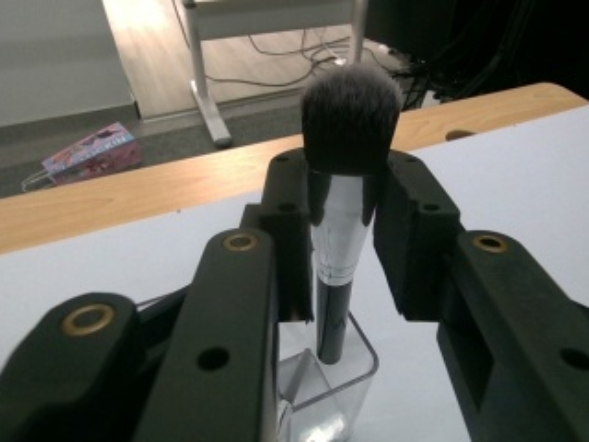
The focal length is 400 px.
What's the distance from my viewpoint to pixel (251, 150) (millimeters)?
approx. 459 mm
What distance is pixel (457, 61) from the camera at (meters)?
approx. 1.693 m
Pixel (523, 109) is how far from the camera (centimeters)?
approx. 54.3 cm
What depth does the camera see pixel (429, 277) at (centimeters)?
approx. 8.9 cm
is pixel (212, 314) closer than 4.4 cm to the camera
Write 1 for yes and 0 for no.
0
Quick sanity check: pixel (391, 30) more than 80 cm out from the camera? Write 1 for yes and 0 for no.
1
